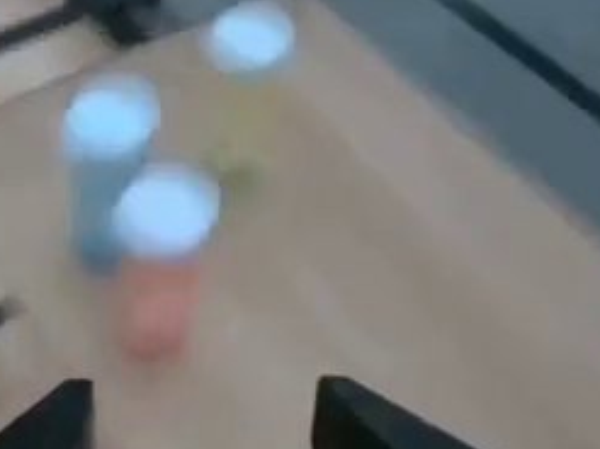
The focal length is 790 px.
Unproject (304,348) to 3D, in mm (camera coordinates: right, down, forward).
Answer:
(1, 42, 267)

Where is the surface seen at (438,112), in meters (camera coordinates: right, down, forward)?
(0.055, -0.046, 0.350)

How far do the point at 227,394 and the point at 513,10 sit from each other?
6.597ft

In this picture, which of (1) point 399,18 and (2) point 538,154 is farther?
(1) point 399,18

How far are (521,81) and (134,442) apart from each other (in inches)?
74.66

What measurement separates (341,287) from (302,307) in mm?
17

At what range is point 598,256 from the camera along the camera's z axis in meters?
0.32

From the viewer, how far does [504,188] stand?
0.33m

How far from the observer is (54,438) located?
0.08 meters

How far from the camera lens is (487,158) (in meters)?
0.34

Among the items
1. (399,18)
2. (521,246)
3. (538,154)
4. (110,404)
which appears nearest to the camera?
(110,404)

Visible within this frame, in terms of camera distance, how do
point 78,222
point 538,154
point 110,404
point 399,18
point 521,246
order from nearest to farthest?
point 110,404 < point 78,222 < point 521,246 < point 538,154 < point 399,18

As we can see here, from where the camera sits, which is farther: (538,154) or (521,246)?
(538,154)

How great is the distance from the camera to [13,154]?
0.29m

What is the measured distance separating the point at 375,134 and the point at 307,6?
0.270 ft

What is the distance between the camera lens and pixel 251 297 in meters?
0.28

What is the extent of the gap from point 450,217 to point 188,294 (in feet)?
0.37

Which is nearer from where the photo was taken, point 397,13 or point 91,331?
point 91,331

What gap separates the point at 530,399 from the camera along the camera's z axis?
272 mm

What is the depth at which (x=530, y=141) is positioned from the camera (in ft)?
6.16

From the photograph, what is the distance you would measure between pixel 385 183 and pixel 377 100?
0.05m

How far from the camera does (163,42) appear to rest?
1.146ft

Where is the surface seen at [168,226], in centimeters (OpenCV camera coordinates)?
(-3.6, 0.1, 21.2)
